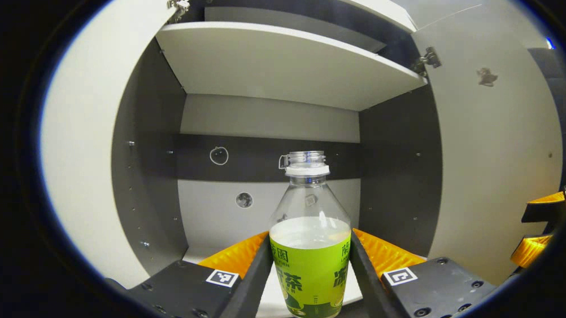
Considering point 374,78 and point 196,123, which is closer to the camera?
point 374,78

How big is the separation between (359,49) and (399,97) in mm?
201

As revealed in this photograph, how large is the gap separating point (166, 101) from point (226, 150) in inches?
7.40

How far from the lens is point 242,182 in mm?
411

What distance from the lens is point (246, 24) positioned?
0.175 m

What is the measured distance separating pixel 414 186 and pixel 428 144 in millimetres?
107

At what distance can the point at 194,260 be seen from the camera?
327mm

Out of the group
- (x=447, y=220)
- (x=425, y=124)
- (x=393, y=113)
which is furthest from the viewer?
(x=393, y=113)

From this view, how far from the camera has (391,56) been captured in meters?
0.329

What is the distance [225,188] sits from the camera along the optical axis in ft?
1.323

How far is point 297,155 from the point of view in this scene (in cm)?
12.0

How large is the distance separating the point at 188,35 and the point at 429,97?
1.445ft

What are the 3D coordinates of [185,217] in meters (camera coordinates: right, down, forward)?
(-0.245, 0.166, 0.380)

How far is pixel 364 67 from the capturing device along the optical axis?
253 mm

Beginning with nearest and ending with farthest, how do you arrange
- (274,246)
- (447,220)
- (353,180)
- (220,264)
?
(220,264)
(274,246)
(447,220)
(353,180)

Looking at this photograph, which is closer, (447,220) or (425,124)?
(447,220)

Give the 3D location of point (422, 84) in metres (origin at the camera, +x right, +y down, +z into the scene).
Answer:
(0.284, -0.173, 0.260)

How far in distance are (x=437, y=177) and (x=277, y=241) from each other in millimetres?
317

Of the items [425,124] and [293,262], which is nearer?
[293,262]

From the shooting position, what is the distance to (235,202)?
40.6 cm

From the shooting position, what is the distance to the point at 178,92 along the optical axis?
0.324 m

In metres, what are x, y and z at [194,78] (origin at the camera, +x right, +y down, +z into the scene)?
(-0.192, -0.183, 0.312)

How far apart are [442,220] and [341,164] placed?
0.310m
